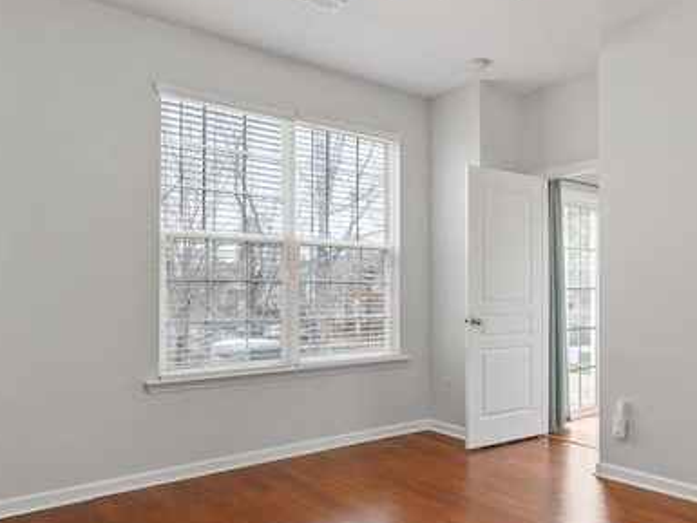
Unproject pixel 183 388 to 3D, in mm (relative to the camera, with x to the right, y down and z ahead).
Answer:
(-991, 787, 3776)

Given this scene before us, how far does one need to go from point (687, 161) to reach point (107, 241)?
3.31m

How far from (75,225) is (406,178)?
2411 millimetres

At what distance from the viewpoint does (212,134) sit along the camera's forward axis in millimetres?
4004

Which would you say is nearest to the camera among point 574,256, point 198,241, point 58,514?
point 58,514

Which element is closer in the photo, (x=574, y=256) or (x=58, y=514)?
(x=58, y=514)

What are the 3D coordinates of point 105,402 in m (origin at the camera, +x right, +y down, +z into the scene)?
(-1.35, 0.81, 3.54)

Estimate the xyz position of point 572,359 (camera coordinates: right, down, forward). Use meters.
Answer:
(2.12, 0.92, 5.29)

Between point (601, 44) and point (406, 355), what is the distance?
266 centimetres

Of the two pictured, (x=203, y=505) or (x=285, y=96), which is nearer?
(x=203, y=505)

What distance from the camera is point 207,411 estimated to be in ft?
12.7

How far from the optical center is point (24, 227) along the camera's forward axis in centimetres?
340

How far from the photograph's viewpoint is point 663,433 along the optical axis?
3119 mm

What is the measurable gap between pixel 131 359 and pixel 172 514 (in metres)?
0.96

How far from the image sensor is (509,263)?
443 cm

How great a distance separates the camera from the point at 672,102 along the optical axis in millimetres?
3199

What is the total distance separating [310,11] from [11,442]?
2855 millimetres

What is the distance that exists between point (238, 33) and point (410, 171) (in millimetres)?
1638

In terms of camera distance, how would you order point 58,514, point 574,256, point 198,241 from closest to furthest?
point 58,514 < point 198,241 < point 574,256

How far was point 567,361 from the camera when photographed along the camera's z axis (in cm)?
484

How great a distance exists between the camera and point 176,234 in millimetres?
3830

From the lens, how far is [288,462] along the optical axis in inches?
157

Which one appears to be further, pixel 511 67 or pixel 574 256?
pixel 574 256
